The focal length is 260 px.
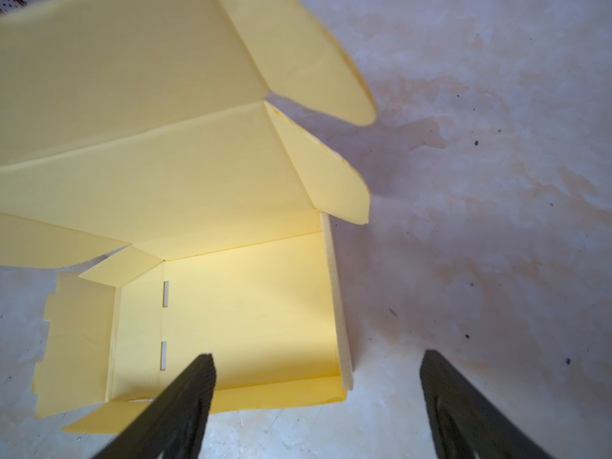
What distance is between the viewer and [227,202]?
5.52 inches

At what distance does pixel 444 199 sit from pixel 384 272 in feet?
0.236

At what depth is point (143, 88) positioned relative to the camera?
6.9cm

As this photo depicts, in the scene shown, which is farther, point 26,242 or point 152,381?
point 152,381

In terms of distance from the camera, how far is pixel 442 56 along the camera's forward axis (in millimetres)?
231

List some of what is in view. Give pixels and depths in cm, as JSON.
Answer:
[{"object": "lid panel", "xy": [101, 100], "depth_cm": 7.1}]

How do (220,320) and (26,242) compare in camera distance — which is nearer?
(26,242)

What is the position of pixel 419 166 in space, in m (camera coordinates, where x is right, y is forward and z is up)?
(0.094, 0.208, 0.048)

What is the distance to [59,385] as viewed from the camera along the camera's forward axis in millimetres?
195

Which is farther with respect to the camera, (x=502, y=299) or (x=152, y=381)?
(x=152, y=381)

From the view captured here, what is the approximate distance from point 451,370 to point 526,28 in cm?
29.6

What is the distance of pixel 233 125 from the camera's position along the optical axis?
0.281ft

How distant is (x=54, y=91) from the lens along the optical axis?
0.219 ft

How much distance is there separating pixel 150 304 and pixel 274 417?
133mm

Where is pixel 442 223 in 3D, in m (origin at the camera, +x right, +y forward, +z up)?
(0.105, 0.193, 0.004)

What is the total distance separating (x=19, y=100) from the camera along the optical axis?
0.223ft

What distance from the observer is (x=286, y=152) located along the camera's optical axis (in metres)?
0.104

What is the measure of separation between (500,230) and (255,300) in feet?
0.627
